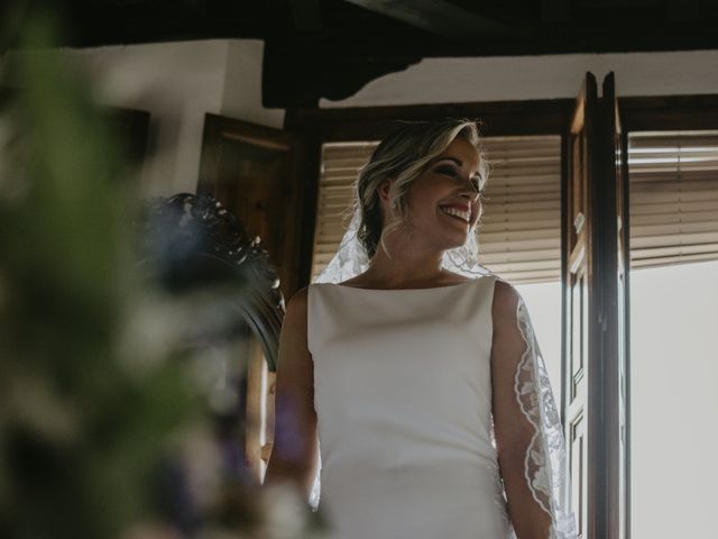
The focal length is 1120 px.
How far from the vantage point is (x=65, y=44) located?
8.8 inches

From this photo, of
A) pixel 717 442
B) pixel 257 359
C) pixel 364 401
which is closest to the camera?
pixel 364 401

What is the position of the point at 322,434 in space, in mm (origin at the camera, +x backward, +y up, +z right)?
(-1956, -286, -63)

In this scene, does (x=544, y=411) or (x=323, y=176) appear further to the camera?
(x=323, y=176)

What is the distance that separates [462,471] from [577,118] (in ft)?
6.83

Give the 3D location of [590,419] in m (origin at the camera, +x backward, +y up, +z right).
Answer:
(-3.20, -0.43, 0.66)

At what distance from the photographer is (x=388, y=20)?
420cm

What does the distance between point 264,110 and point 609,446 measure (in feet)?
5.86

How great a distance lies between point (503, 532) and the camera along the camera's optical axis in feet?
6.06

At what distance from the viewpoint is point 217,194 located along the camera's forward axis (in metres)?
3.92

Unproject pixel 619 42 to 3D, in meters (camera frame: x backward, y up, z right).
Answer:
(-3.97, 0.80, 0.92)

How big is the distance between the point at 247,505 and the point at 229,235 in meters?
3.08

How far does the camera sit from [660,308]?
4875 millimetres

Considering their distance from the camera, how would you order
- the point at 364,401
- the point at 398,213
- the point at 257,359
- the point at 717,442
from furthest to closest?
the point at 717,442 → the point at 257,359 → the point at 398,213 → the point at 364,401

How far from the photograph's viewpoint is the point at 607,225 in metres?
3.32

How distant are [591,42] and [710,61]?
41cm

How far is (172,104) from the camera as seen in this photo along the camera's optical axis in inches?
160

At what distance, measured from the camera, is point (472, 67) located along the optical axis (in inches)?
159

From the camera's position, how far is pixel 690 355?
272 inches

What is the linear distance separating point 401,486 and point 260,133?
2326 millimetres

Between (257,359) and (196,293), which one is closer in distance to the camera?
(196,293)

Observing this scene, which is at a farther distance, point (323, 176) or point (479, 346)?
point (323, 176)

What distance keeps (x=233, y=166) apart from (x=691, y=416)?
4867mm
